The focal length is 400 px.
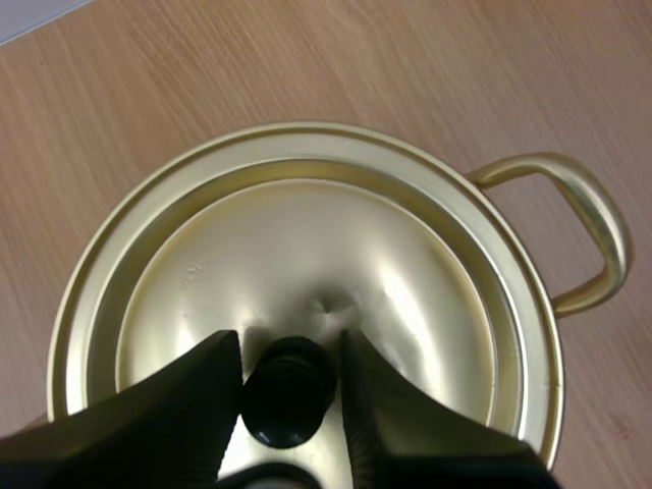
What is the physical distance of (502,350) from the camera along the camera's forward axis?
0.439 feet

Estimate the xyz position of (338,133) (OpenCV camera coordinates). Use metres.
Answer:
(0.002, -0.039, 0.139)

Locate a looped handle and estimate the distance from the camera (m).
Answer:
(588, 222), 0.112 m

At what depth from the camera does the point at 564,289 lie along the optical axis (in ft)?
0.653

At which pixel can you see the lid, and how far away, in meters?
(307, 234), 0.142 meters

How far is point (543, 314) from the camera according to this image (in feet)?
0.422

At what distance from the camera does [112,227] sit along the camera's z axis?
13.9 centimetres

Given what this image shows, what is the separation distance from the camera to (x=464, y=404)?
135 mm

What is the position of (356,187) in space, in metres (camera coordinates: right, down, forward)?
(0.008, -0.020, 0.143)

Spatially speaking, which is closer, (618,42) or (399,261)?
(399,261)

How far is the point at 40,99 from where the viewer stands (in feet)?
0.718

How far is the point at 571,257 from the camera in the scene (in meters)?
0.200

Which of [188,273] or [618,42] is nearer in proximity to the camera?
[188,273]

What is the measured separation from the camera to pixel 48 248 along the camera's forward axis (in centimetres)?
21.2

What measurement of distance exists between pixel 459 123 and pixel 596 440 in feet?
0.566

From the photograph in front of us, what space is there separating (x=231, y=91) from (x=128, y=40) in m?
0.067

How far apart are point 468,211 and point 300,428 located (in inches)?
3.41

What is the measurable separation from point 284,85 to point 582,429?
0.763 ft
